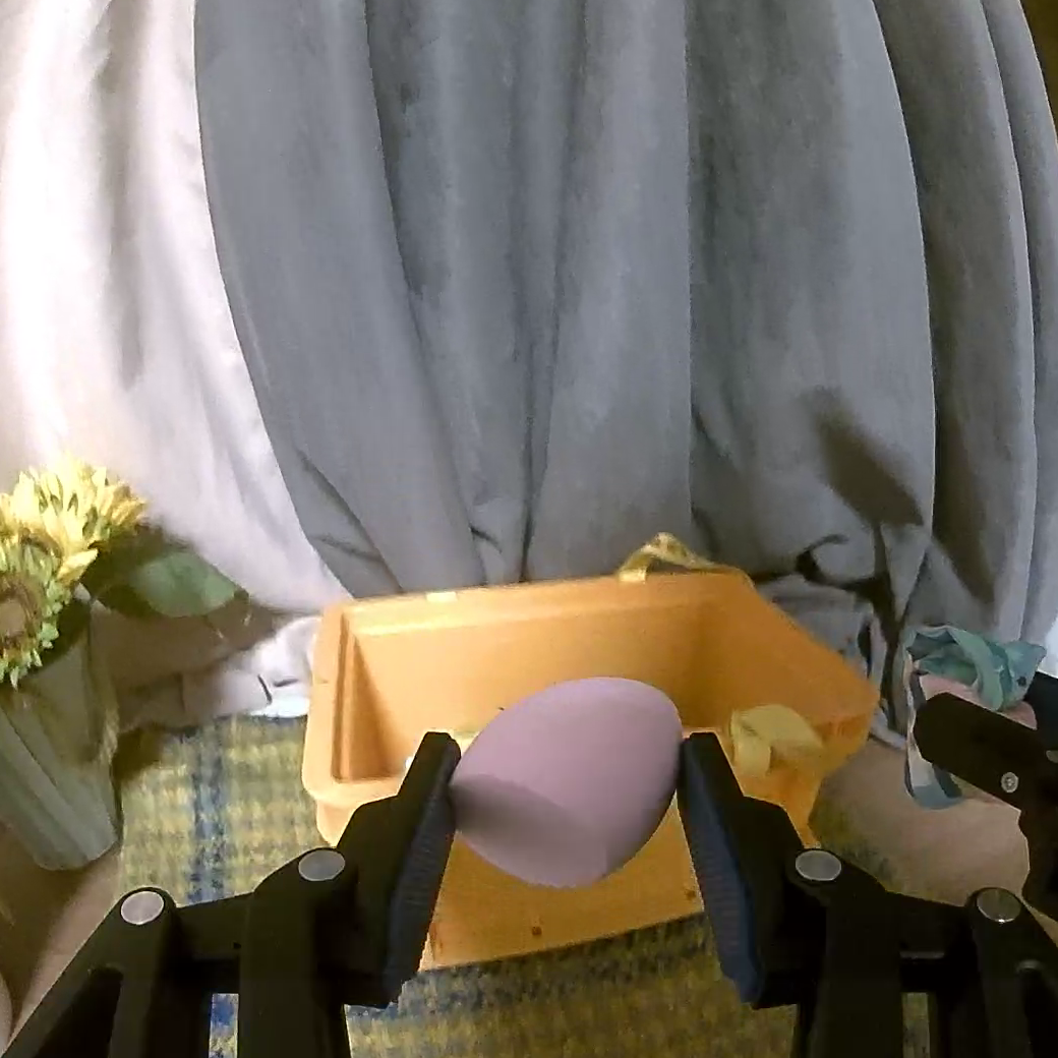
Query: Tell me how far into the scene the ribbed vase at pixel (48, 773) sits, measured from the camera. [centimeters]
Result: about 27.9 cm
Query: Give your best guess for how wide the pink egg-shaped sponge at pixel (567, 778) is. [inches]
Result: about 1.4 in
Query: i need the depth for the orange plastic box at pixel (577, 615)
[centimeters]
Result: about 42.7 cm
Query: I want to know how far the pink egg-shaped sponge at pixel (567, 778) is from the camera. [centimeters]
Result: about 10.0 cm
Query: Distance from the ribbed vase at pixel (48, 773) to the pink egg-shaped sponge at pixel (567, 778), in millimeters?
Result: about 382 mm
